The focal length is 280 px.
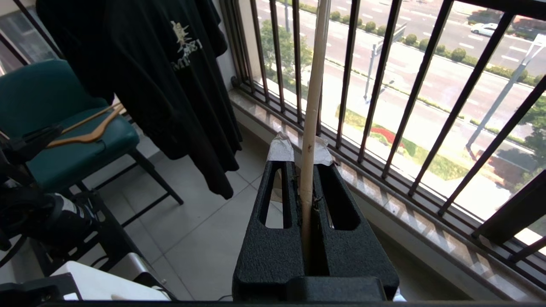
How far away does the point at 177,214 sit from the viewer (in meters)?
1.571

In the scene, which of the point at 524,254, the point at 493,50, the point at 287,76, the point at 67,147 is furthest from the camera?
the point at 287,76

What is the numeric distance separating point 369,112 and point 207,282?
41.97 inches

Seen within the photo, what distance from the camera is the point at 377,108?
103.2 centimetres

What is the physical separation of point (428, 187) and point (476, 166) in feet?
0.882

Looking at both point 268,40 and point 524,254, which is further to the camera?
point 268,40

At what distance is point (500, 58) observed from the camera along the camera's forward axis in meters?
0.641

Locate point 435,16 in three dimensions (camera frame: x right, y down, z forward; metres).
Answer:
(0.402, -0.343, 0.689)

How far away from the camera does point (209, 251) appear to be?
141.0 cm

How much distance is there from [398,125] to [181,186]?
4.128ft

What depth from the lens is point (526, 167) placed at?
0.770m

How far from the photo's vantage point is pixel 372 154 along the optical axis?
1220mm

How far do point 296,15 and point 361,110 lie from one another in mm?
441

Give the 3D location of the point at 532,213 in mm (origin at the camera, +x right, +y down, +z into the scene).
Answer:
(753, 176, 803)

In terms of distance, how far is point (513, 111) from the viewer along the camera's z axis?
0.693 meters

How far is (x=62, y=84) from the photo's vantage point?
1196mm

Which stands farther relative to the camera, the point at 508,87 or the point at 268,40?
the point at 268,40

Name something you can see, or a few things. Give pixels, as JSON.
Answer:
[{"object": "hanger", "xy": [95, 134]}, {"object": "green chair", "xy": [64, 128]}]
